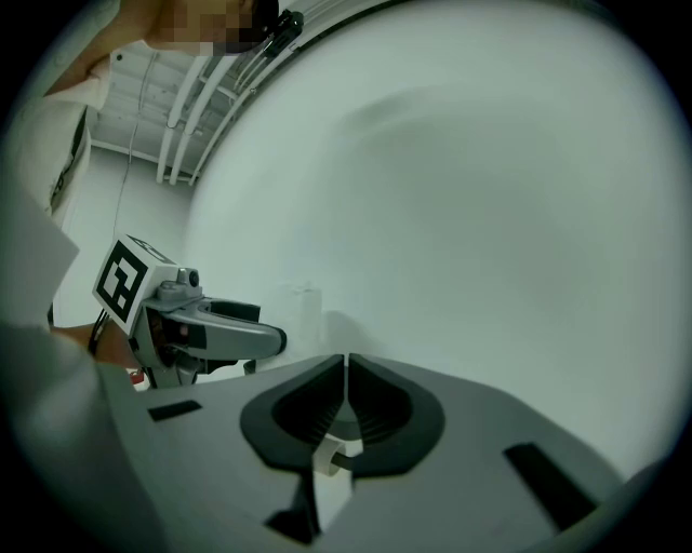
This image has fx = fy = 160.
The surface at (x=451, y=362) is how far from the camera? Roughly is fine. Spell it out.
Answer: one hundred thirty-four millimetres
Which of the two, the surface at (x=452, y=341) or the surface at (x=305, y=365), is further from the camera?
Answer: the surface at (x=452, y=341)
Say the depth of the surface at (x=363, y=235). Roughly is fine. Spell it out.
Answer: one hundred ninety-nine millimetres
